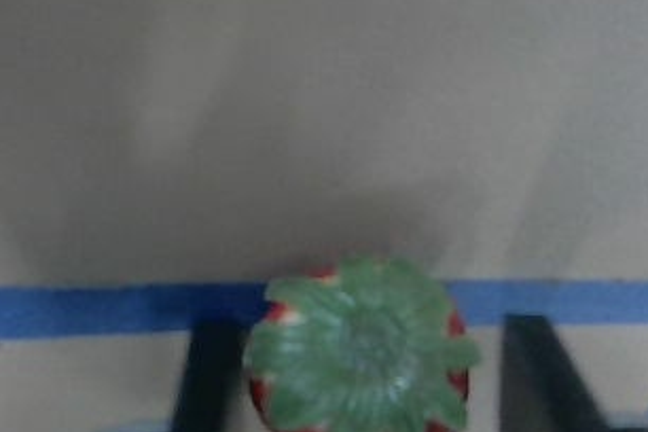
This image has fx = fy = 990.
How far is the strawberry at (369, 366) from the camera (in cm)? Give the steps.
Real span ≈ 3.0 cm
Edges: (254, 405), (465, 335)
Span in pixels = √((465 − 254)² + (405 − 335)²) = 222 px
Distance from the camera = focal length × real span / span in pixels = 990 × 3.0 / 222 = 13.4 cm
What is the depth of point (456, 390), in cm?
13.3
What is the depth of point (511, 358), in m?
0.143
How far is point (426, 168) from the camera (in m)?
0.144
